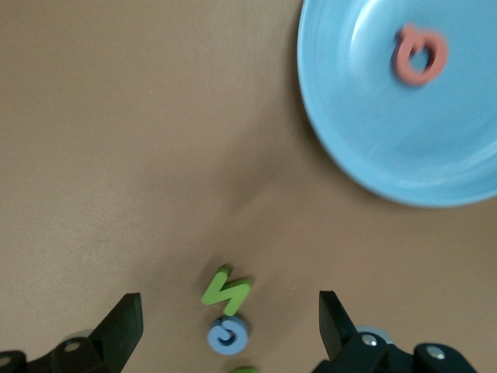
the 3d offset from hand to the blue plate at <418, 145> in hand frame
0.131 m right / 0.083 m up / 0.058 m forward
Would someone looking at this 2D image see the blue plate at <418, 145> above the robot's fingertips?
yes
